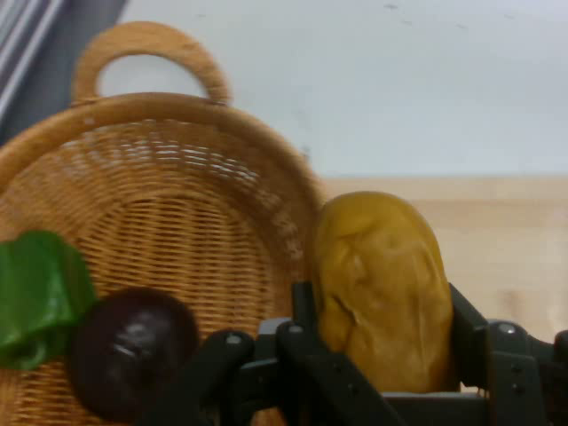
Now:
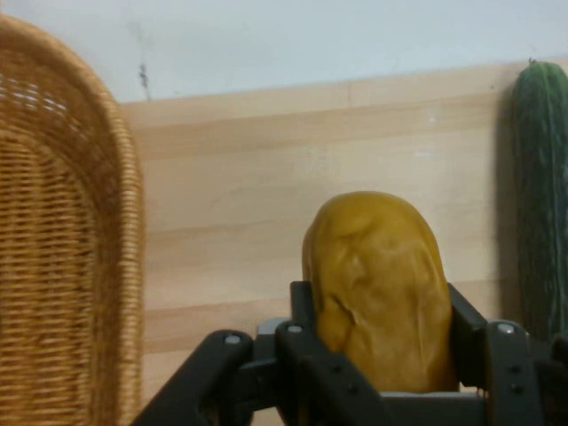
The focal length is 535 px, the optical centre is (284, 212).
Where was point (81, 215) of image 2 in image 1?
[261, 269]
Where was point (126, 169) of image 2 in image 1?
hidden
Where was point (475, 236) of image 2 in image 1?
out of view
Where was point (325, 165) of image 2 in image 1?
[467, 246]
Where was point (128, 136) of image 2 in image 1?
hidden
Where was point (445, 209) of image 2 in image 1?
out of view
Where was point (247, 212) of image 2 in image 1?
hidden
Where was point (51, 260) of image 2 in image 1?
[236, 304]
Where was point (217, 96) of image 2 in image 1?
[373, 179]
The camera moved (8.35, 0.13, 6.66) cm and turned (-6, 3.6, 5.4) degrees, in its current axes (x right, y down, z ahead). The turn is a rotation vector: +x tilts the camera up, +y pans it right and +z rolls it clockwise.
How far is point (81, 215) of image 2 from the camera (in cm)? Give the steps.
Same point in image 1: (261, 269)
Lens distortion: small
With the camera's turn undone = (261, 269) rotated by (6, -3.6, -5.4) degrees = (230, 216)
Parallax in x = 230 - 81 = 149 px
Pixels from centre = 230 - 284 = -54 px
Depth = (focal length × move right - pixels from centre × move ahead) / parallax = (535 × 8.35 - (-54) × 6.66) / 149 = (4467.25 - (-359.64)) / 149 = 4826.89 / 149 = 32.4 cm
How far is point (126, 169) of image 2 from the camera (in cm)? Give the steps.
Same point in image 1: hidden, so can't triangulate
Depth ≈ 26.0 cm
